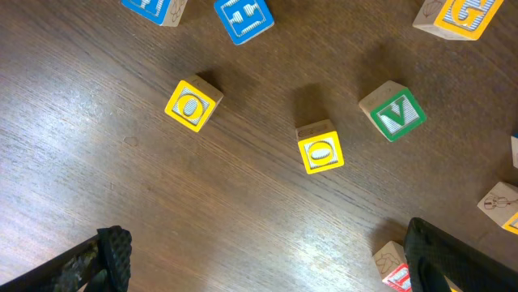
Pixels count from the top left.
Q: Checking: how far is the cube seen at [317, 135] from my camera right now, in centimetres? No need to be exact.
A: 20
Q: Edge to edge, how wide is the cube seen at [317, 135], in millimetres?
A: 30
